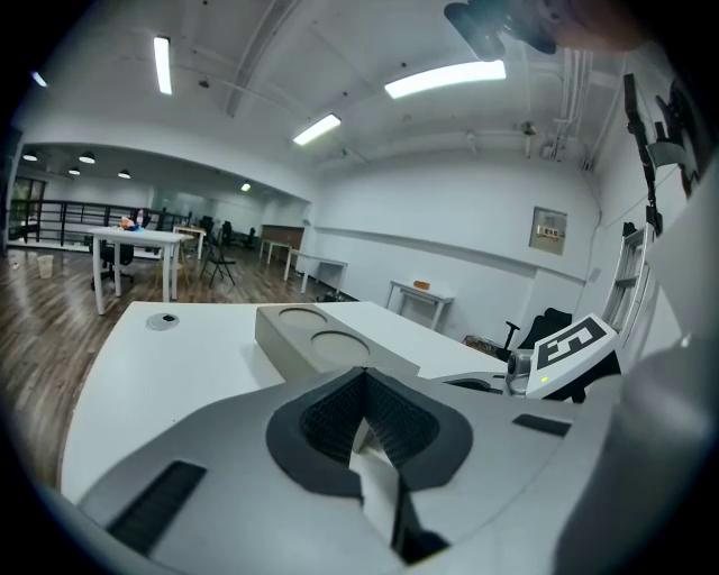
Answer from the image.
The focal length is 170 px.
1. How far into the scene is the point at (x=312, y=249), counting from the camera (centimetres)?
About 451.4cm
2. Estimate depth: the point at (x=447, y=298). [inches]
About 79.1in
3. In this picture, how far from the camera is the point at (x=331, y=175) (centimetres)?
About 405.0cm
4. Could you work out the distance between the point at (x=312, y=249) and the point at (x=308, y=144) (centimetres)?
About 263.6cm
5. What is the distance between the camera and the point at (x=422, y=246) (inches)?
About 102.5in
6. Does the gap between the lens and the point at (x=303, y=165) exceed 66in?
Yes
